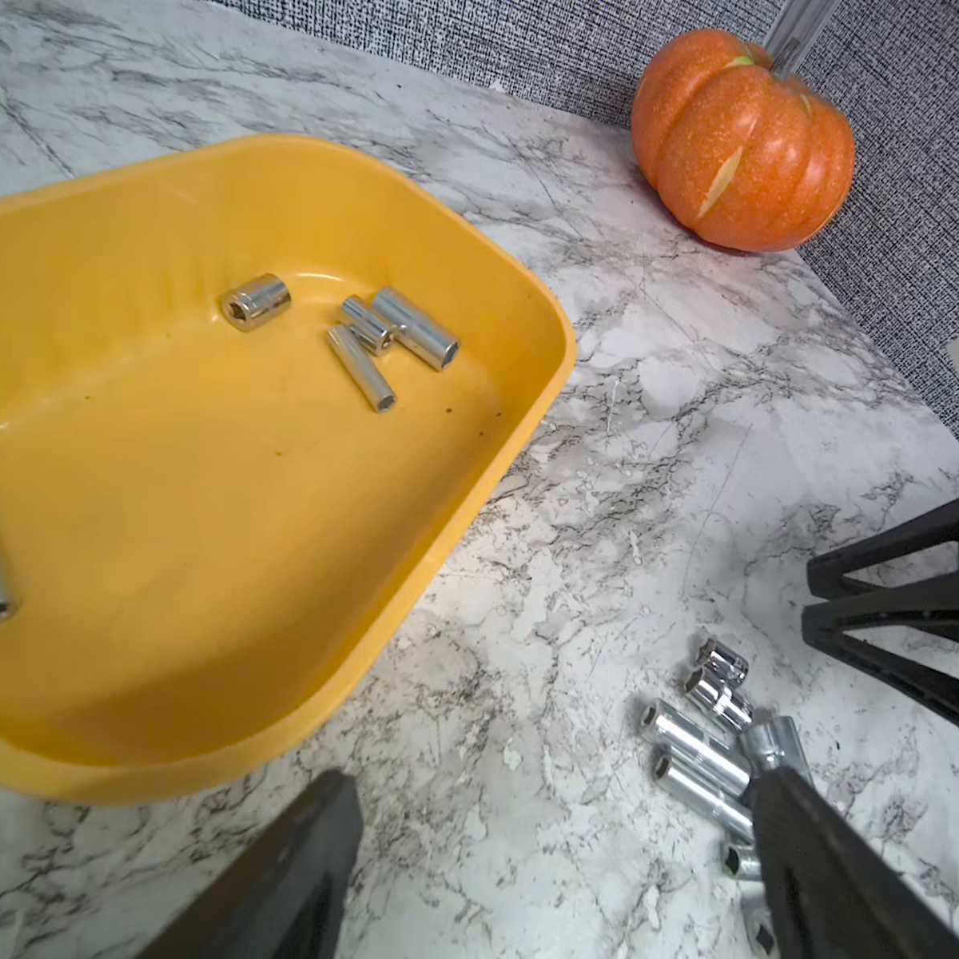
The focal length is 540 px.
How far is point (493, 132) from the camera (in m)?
0.442
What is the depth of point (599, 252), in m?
0.415
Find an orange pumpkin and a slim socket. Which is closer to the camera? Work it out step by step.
Orange pumpkin: at (742, 145), depth ≈ 43.3 cm
Slim socket: at (348, 348), depth ≈ 24.4 cm
Comparison: 24.4 < 43.3
Closer to the camera: slim socket
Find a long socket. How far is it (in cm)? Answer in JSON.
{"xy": [667, 727], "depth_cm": 21.3}
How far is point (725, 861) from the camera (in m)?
0.209
